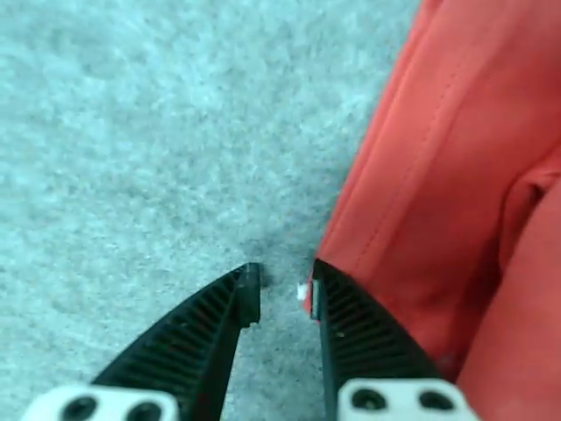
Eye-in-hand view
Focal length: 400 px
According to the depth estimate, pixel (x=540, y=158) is 96 millimetres from the camera.
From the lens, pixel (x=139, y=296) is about 130 millimetres away.
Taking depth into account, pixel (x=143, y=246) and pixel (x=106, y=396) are 53 millimetres apart.
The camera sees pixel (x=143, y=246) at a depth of 120 millimetres.
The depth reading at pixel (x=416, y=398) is 73 millimetres.
